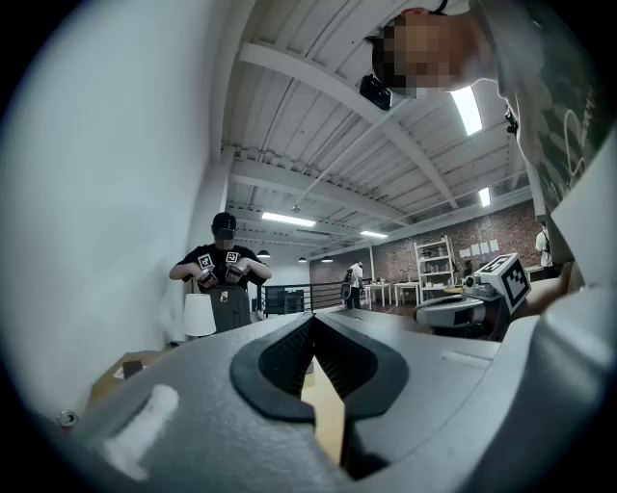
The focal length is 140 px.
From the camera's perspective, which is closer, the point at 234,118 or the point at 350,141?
the point at 234,118

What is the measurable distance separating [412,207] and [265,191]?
3.96 metres

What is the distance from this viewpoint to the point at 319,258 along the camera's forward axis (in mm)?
5491

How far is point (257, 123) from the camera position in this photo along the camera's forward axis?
139.8 centimetres

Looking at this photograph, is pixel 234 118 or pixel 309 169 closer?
pixel 234 118

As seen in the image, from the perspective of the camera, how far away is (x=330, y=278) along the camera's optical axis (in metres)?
5.34

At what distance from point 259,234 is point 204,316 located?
4.45m

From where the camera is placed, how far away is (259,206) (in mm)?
3522

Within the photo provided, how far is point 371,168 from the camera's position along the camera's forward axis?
88.09 inches

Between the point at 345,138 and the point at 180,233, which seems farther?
the point at 345,138

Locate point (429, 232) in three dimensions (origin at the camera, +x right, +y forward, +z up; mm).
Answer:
(3741, 3775, 375)

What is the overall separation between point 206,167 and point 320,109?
56.30 inches

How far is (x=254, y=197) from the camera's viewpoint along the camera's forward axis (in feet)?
10.15

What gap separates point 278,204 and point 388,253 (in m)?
4.09

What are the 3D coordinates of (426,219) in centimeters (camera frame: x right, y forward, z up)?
(374.8, 388.5, 81.7)

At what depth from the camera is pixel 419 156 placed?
4.910 feet

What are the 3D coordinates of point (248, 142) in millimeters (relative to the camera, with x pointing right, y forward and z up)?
(-830, 1662, 1388)

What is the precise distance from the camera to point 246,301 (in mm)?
844

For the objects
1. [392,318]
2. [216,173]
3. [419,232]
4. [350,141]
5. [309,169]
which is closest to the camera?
[392,318]

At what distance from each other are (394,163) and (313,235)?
10.047ft

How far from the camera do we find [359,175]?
2465mm

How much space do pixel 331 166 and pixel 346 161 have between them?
60.9cm

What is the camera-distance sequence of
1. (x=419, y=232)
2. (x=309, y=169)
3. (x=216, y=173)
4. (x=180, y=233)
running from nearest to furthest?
(x=180, y=233) < (x=216, y=173) < (x=309, y=169) < (x=419, y=232)
